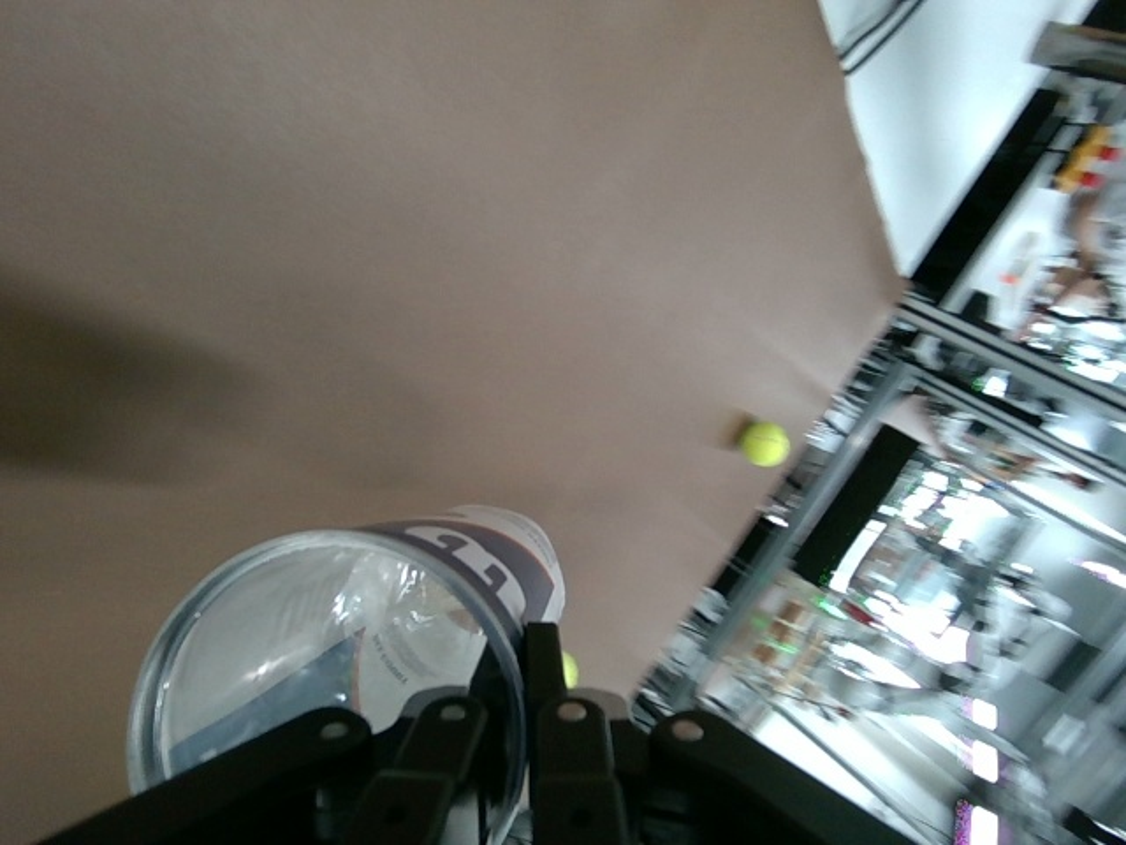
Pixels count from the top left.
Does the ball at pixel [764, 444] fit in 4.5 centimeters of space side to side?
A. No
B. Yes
A
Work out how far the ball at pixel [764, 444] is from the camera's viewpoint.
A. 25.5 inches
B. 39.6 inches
B
